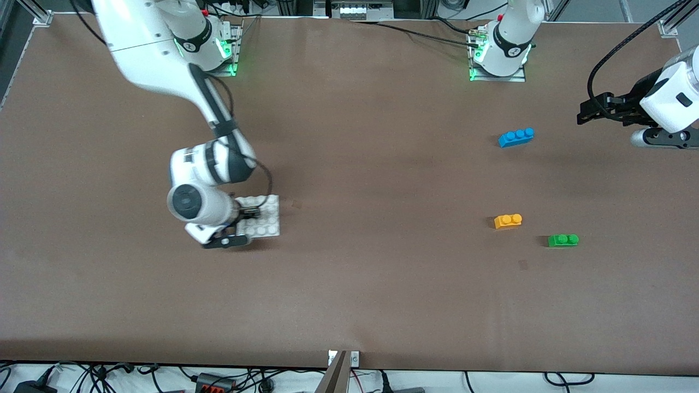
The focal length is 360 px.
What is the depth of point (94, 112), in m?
1.22
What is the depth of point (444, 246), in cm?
106.4
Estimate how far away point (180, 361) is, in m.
0.96
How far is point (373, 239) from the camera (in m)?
1.08
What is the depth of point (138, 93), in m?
1.24
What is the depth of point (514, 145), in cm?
116.4
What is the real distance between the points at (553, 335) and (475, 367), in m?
0.24
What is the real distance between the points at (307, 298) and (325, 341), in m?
0.13
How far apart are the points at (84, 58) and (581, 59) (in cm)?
179.6
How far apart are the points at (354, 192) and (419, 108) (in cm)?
37.9
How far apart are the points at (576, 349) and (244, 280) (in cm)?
94.6
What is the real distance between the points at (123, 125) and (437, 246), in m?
1.11
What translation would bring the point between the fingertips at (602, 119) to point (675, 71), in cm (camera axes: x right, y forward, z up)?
-4.8, -20.7, 2.1
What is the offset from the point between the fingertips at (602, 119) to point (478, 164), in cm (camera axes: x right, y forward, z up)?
-7.6, 45.7, -4.6
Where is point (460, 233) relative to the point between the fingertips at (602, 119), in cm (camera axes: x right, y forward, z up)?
-15.9, 38.6, -26.2
